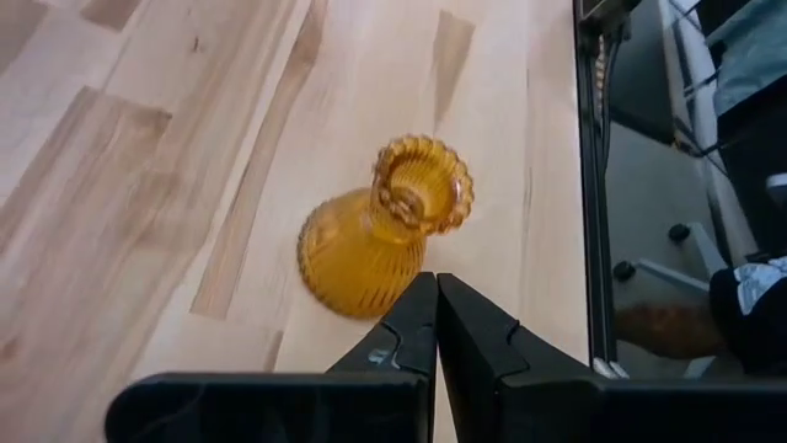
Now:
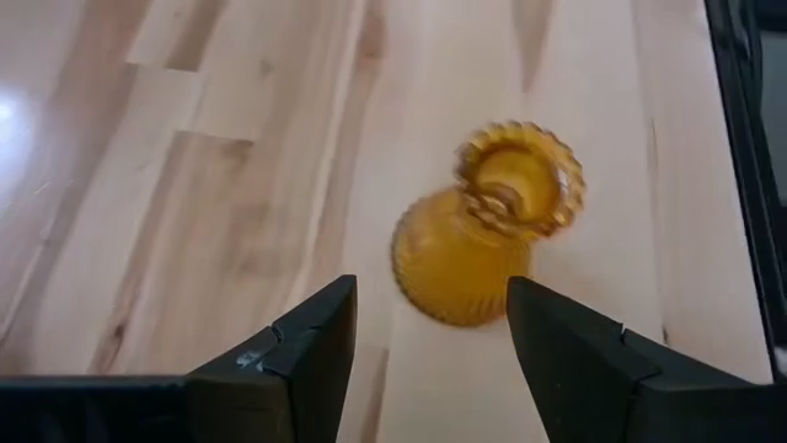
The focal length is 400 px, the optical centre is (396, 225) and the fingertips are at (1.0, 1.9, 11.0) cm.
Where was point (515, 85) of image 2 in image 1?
[428, 115]
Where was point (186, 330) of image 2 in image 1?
[62, 295]
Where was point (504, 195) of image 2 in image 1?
[409, 199]
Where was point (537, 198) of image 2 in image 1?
[436, 203]
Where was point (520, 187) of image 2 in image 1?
[422, 194]
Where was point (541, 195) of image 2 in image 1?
[440, 200]
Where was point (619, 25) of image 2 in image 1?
[515, 86]
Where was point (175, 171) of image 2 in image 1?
[75, 127]
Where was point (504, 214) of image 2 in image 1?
[409, 212]
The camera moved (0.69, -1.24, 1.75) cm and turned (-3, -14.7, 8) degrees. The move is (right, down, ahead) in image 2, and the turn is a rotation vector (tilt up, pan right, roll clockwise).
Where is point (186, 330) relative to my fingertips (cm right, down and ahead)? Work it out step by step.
Same point in image 1: (62, 295)
Lens distortion: small
With the camera's turn undone = (62, 295) rotated by (3, 14.7, -8) degrees = (219, 297)
Shift in x = 219 - 186 = 33 px
Pixels from centre = 219 - 396 = -177 px
Depth = (focal length × move right - pixels from centre × move ahead) / shift = (400 × 0.69 - (-177) × 1.75) / 33 = (276 - (-309.75)) / 33 = 585.75 / 33 = 17.8 cm
Right of the camera ≈ -9.5 cm
Down from the camera ≈ 4.7 cm
Offset = (right, down, depth) - fingertips = (-9.5, 4.7, 17.8) - (1.0, 1.9, 11.0) = (-10.5, 2.8, 6.8) cm
Is that point where the fingertips would close? no
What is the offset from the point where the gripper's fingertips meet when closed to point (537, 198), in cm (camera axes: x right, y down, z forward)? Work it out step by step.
Same point in image 1: (436, 203)
Lens distortion: small
With the camera's turn undone = (436, 203) rotated by (3, 14.7, -8) degrees = (540, 167)
Shift in y = 167 - 198 = -31 px
Pixels from centre = 167 - 225 = -58 px
Depth = (focal length × move down - pixels from centre × move ahead) / shift = (400 × (-1.24) - (-58) × 1.75) / (-31) = (-496 - (-101.5)) / (-31) = -394.5 / (-31) = 12.7 cm
Right of the camera = (x - centre x) × depth / focal length = (537 - 396) × 12.7 / 400 = 4.5 cm
Down from the camera = (y - centre y) × depth / focal length = (198 - 225) × 12.7 / 400 = -0.9 cm
Offset = (right, down, depth) - fingertips = (4.5, -0.9, 12.7) - (1.0, 1.9, 11.0) = (3.5, -2.8, 1.7) cm
Is that point where the fingertips would close? no
